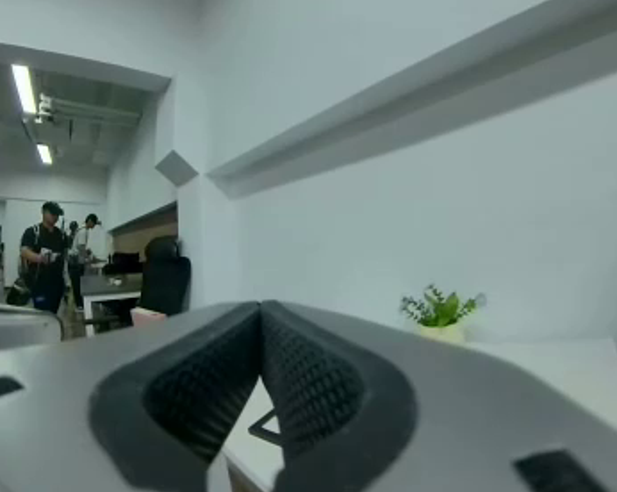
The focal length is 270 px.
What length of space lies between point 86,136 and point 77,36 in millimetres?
4324

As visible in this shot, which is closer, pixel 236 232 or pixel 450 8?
pixel 450 8

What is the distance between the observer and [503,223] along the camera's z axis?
0.65m

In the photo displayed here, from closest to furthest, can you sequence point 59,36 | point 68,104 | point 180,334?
point 180,334
point 59,36
point 68,104

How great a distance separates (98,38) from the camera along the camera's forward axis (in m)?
0.97

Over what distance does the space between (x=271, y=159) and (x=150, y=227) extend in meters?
2.59

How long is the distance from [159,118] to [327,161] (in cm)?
132.5

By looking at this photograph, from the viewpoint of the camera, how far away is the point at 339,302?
1.04 m

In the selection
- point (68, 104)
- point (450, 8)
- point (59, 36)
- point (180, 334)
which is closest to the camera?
point (180, 334)

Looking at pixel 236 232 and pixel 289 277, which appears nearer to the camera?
pixel 289 277

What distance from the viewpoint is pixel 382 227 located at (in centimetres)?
89.3

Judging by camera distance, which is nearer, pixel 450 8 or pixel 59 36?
pixel 450 8

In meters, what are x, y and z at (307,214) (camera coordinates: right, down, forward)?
(-0.002, -0.127, 1.118)

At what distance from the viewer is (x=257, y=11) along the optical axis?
3.192 ft

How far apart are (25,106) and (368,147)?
4.59 metres

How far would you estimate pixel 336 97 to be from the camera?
74.8cm

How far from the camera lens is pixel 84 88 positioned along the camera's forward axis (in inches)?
100.01

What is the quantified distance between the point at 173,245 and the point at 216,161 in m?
0.65

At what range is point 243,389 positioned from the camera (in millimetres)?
109

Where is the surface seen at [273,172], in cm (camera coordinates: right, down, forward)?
(-16.2, -35.0, 124.7)

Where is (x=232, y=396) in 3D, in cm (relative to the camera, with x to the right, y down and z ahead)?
(-2.6, 5.9, 10.0)

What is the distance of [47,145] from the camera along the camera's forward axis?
3698mm

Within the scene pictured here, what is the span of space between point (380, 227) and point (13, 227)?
7.77 m
